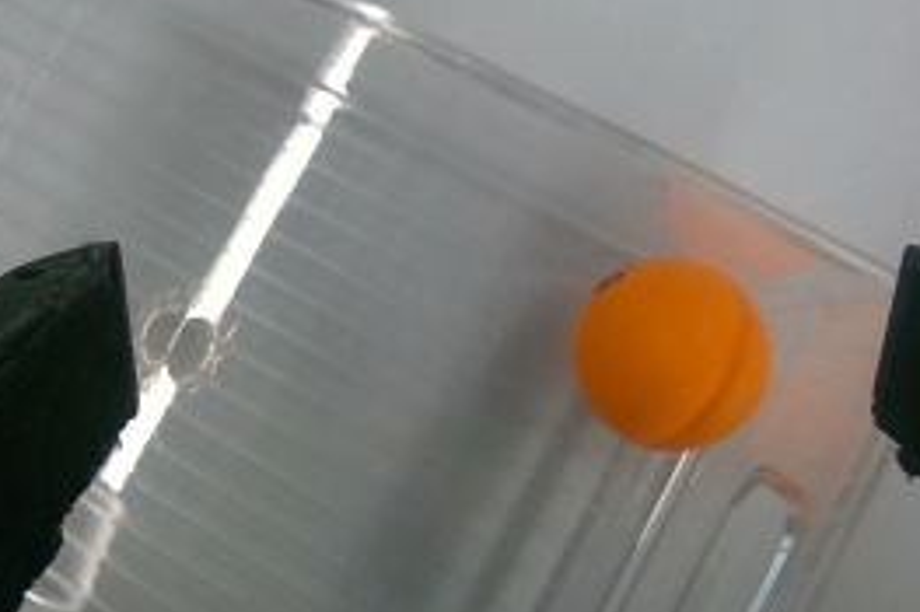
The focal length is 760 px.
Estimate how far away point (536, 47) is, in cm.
20.1
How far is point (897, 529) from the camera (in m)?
0.18
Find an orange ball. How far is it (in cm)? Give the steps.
Position in the image: (669, 333)
Edge pixels: (575, 354), (767, 354)
Size in the image = 767 - 575 = 192 px
Actual size ≈ 3.7 cm
Depth = focal length × actual size / size in the image = 760 × 3.7 / 192 = 14.6 cm
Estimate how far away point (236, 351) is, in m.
0.20
